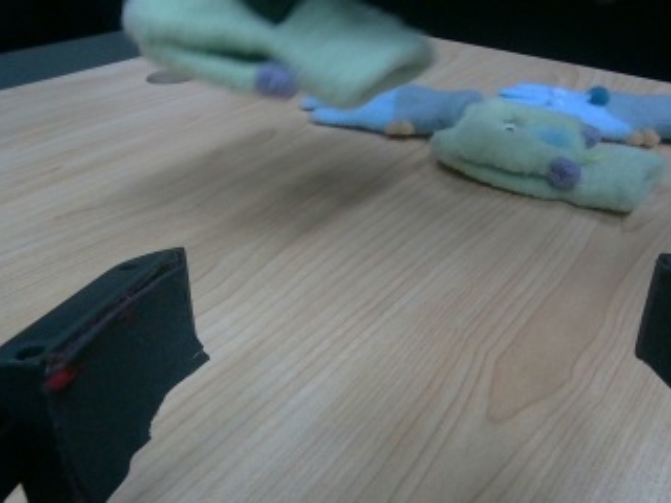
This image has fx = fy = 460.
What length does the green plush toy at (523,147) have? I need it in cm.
11.4 centimetres
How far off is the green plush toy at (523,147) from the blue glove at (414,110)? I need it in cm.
9.3 centimetres
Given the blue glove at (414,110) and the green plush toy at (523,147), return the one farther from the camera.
The blue glove
